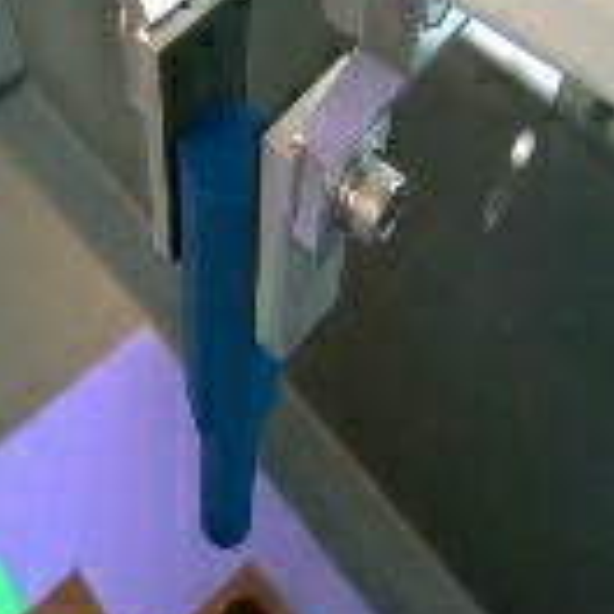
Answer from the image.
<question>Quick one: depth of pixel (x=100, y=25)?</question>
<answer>The camera is 41 cm from pixel (x=100, y=25).</answer>
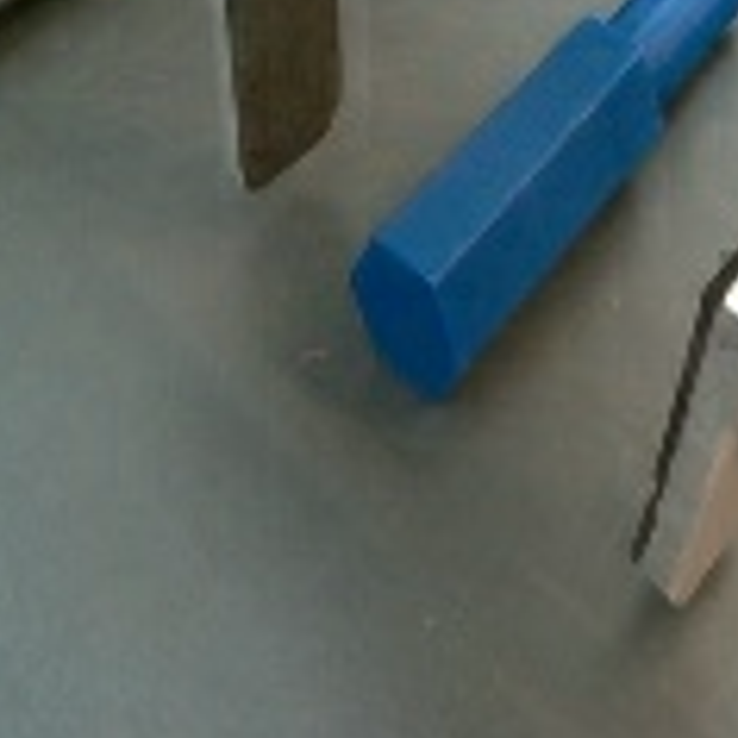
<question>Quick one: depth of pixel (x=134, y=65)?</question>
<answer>The camera is 20 cm from pixel (x=134, y=65).</answer>
